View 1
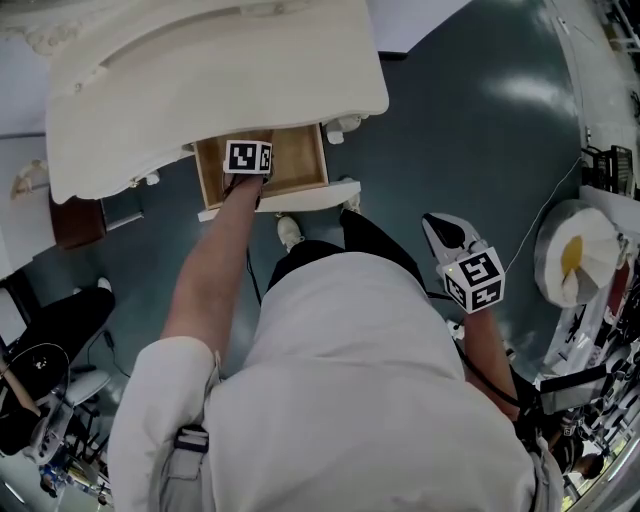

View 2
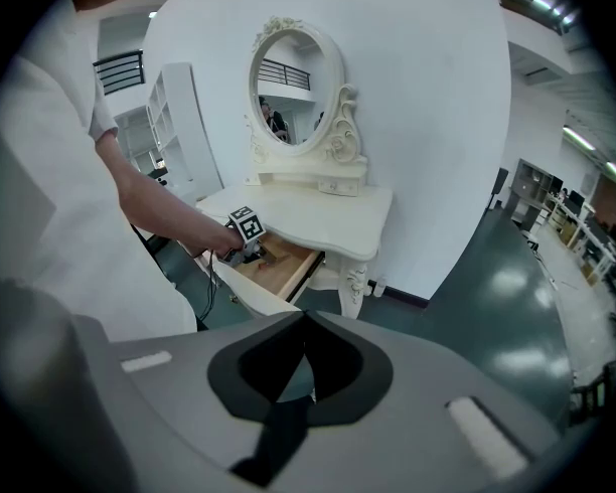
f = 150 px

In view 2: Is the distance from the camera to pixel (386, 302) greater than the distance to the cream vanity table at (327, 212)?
yes
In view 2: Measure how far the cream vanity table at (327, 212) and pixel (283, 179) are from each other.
46.3 centimetres
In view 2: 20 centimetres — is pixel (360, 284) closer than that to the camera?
no
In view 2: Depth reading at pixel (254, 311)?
32.1 centimetres
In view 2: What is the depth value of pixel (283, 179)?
82.2 centimetres
